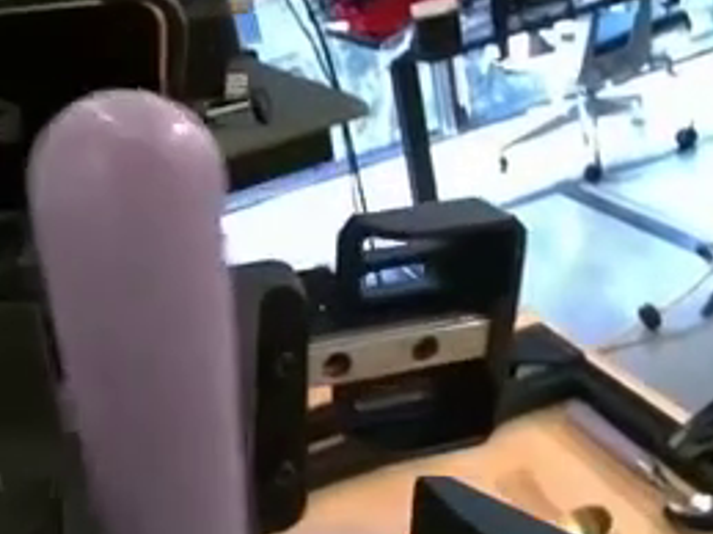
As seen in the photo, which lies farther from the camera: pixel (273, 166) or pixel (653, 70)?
Pixel (653, 70)
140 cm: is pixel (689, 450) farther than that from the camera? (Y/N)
N
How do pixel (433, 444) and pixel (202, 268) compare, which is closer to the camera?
Pixel (202, 268)
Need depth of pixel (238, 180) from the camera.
97.3 cm
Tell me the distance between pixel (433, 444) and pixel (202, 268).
14.0 cm
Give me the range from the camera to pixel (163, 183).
8.0 cm
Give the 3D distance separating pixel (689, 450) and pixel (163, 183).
54.8 cm
